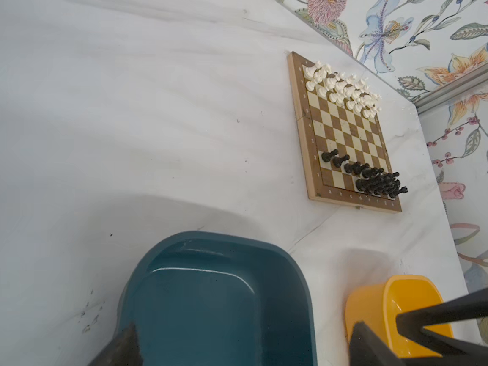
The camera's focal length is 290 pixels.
(1) Could you estimate how far the square wooden chessboard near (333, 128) is from the fingertips of the gripper? Report lengths in cm.
Solution: 42.9 cm.
